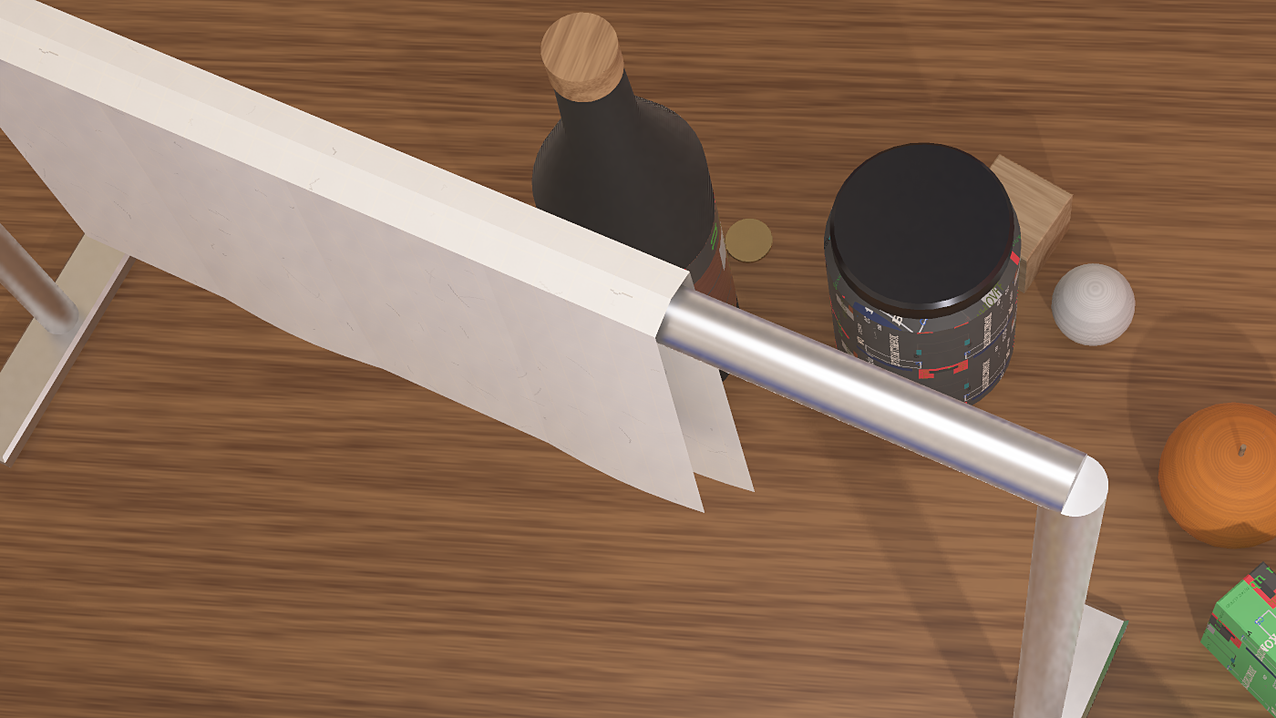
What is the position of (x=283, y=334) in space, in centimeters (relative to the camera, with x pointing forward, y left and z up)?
(119.4, 18.2, 1.2)

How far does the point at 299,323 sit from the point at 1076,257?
1.453ft

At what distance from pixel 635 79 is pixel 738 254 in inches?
4.61

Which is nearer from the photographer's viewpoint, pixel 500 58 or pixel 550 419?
pixel 550 419

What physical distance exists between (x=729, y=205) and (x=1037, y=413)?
19.1 centimetres

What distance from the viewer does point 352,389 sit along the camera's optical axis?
3.866 ft

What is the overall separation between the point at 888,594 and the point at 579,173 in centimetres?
28.2

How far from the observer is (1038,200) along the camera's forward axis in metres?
1.123

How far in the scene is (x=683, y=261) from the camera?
1.008 metres

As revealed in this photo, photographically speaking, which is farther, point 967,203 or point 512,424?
point 967,203

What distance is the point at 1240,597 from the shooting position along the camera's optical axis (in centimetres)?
101.1

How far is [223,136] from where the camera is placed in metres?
0.743

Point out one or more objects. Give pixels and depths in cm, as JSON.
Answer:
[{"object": "jar", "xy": [925, 268], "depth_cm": 101.3}, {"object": "coin", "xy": [748, 241], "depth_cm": 117.8}]

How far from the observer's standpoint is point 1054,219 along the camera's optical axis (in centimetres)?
111.9

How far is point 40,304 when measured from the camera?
45.75 inches

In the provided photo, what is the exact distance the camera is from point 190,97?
0.747 m

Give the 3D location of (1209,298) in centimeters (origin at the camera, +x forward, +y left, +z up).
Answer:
(113.8, -28.0, 3.0)

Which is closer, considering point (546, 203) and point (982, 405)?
point (546, 203)
